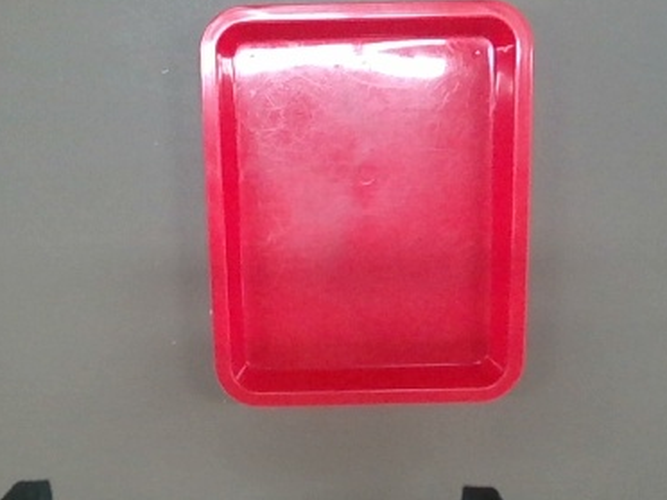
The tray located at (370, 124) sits 58.3 centimeters from the camera.
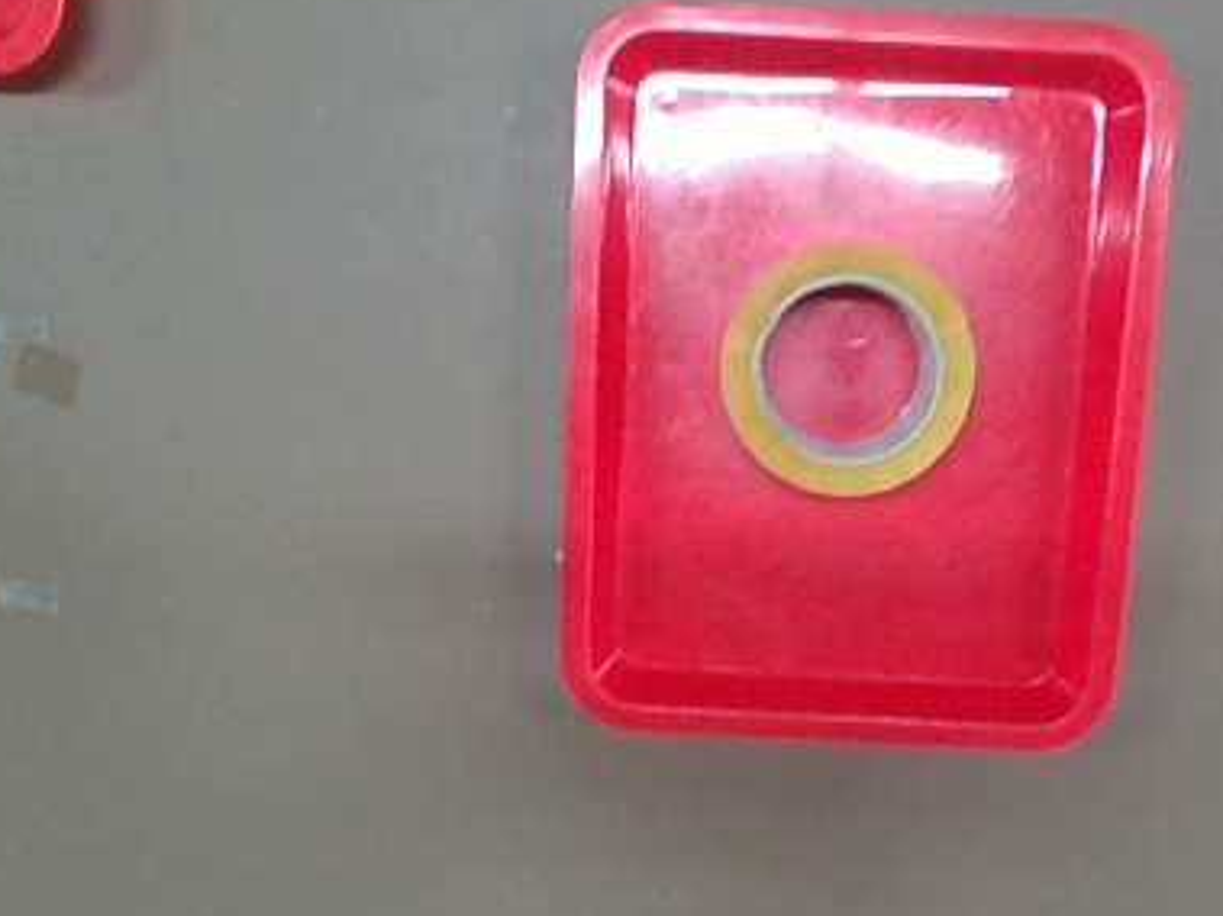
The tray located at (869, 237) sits 58.1 centimeters from the camera.
